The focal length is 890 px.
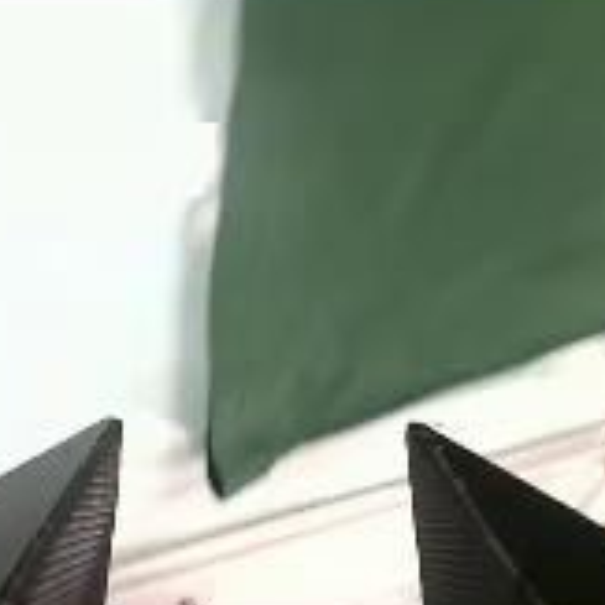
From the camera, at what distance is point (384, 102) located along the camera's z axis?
0.250m

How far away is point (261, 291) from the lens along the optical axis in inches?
11.05

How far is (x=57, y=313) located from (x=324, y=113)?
9.2cm

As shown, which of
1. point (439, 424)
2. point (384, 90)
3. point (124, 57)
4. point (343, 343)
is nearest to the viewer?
point (124, 57)

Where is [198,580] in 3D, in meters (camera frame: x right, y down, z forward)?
(-0.046, 0.124, 0.393)

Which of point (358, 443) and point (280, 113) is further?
point (358, 443)

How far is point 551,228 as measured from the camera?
33.3cm

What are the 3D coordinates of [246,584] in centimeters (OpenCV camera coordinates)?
(-2.6, 13.3, 41.8)

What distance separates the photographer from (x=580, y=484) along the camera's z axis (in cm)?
50.8

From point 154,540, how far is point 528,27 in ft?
0.764

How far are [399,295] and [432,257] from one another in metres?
0.018

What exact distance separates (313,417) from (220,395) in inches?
2.01

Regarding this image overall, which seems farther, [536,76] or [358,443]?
[358,443]

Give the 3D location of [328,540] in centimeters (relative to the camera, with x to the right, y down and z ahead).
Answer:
(1.2, 11.4, 42.6)

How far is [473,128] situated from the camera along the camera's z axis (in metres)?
0.276

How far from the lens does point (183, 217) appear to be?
0.801ft

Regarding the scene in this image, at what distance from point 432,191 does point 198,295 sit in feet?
0.269

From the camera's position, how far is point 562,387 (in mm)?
431

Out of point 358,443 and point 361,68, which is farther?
point 358,443

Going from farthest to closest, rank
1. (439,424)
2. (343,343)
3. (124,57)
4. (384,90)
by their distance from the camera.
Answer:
(439,424), (343,343), (384,90), (124,57)

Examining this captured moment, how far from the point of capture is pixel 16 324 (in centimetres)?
24.4

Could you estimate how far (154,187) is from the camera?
23.3 centimetres
